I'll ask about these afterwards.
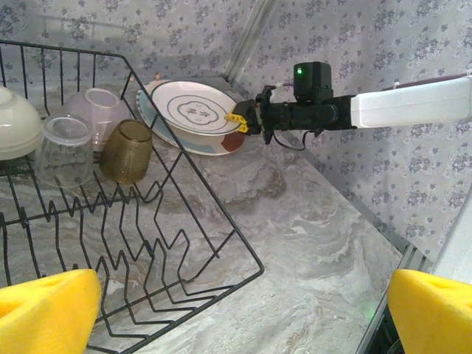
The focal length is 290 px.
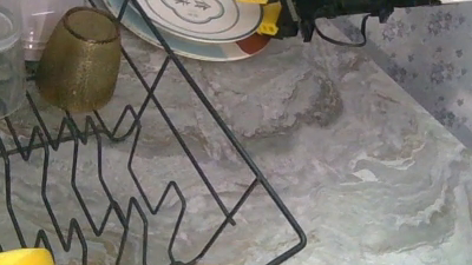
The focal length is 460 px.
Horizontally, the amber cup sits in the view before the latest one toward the left.
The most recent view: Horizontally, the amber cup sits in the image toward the left.
